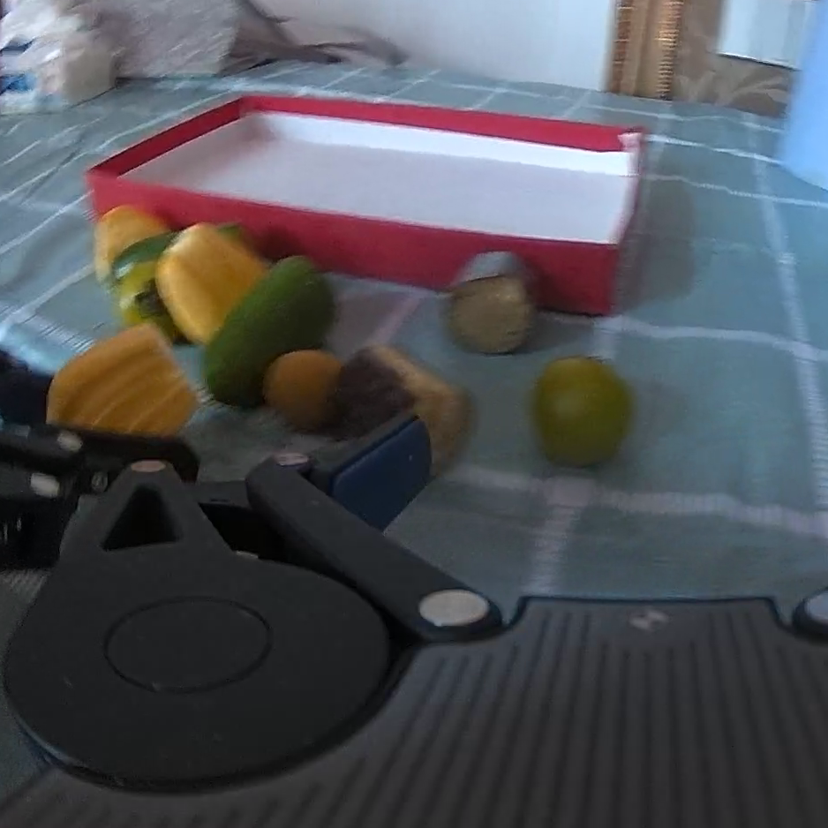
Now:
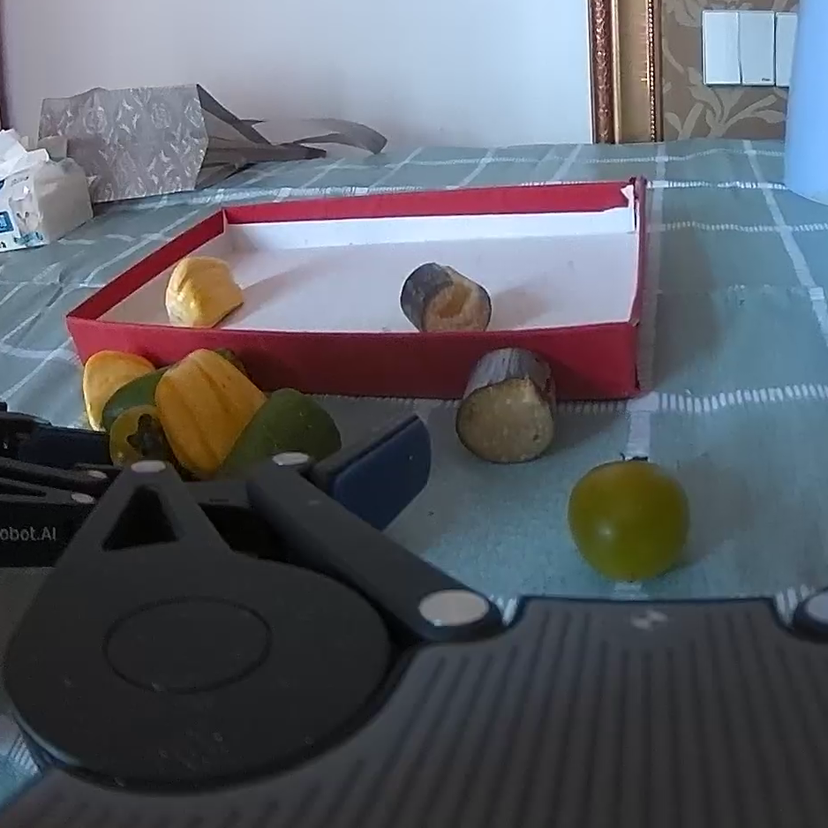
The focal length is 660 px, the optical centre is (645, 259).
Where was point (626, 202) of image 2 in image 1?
[624, 148]
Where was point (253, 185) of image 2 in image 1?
[274, 79]
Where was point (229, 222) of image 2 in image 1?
[248, 109]
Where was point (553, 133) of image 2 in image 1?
[566, 76]
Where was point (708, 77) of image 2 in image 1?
[724, 47]
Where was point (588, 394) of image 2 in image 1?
[565, 306]
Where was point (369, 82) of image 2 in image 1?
out of view
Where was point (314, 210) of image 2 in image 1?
[333, 109]
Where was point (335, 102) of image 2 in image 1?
[362, 13]
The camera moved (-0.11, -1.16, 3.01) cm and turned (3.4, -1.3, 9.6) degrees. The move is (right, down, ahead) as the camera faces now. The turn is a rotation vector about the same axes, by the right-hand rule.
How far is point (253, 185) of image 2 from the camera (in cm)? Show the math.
Match in image 1: (274, 79)
Lens distortion: too large to triangulate
Estimated depth ≈ 62.0 cm
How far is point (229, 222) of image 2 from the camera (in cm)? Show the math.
Match in image 1: (248, 109)
Lens distortion: too large to triangulate
Estimated depth ≈ 42.9 cm
